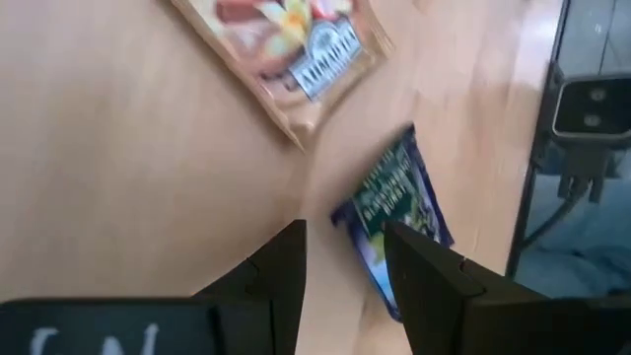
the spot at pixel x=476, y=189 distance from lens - 192 millimeters
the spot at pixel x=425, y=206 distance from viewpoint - 145 millimeters
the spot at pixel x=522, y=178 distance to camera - 234 millimeters
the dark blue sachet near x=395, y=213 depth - 133 millimeters
